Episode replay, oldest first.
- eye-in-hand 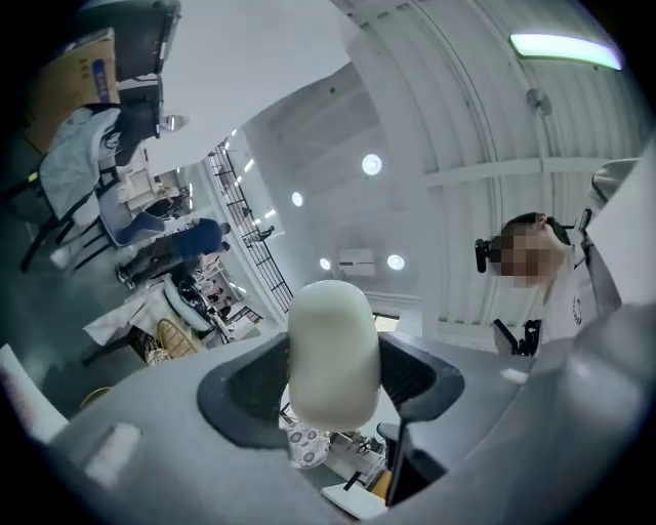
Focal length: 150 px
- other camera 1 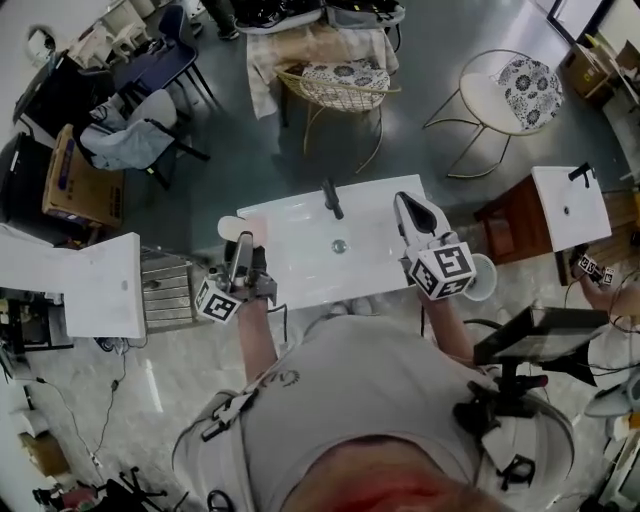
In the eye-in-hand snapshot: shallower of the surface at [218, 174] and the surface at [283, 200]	the surface at [218, 174]
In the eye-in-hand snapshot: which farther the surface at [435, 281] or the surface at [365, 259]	the surface at [365, 259]
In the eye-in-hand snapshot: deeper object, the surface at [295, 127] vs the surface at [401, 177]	the surface at [295, 127]
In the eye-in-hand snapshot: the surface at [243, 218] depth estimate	18.5 ft
